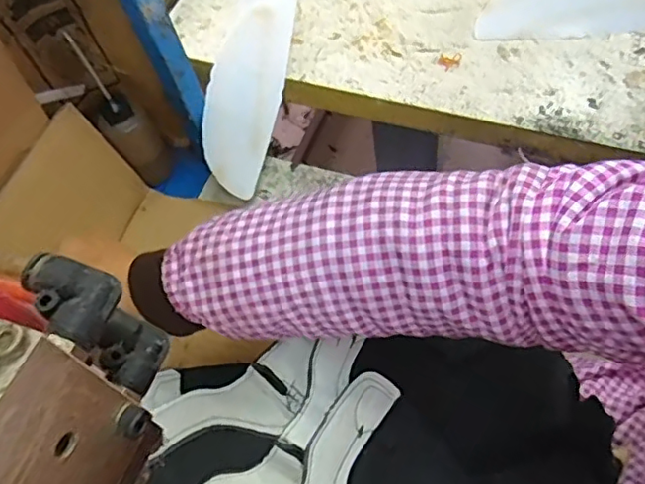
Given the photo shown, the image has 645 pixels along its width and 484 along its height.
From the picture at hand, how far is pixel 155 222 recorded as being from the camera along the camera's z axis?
610 millimetres

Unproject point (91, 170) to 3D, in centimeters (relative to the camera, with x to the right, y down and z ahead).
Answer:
(-21.5, -6.8, 56.9)

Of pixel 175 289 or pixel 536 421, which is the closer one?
pixel 175 289

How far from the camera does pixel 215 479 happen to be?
415 millimetres

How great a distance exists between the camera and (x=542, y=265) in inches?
11.31

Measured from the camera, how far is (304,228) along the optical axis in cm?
36.0

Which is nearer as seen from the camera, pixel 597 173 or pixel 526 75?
pixel 597 173

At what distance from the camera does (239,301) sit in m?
0.380

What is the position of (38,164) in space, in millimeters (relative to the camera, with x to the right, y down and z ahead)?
(-237, -66, 512)

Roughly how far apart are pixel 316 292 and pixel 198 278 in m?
0.082

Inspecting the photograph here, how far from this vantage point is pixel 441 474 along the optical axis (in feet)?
1.319

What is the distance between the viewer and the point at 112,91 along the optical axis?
59.0 cm

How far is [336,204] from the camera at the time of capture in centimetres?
35.8

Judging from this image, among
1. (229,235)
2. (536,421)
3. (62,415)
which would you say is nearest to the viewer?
(62,415)

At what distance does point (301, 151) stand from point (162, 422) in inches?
43.85

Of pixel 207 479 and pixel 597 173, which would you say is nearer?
pixel 597 173

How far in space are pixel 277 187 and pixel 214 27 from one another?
0.650 ft

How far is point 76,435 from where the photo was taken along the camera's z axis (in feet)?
0.499

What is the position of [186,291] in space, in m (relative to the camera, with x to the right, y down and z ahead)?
(-0.088, 0.032, 0.395)

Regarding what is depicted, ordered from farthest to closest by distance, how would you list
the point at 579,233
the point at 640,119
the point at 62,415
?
1. the point at 640,119
2. the point at 579,233
3. the point at 62,415

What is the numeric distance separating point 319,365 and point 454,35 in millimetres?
379

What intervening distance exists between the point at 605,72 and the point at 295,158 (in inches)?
40.40

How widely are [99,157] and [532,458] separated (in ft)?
1.515
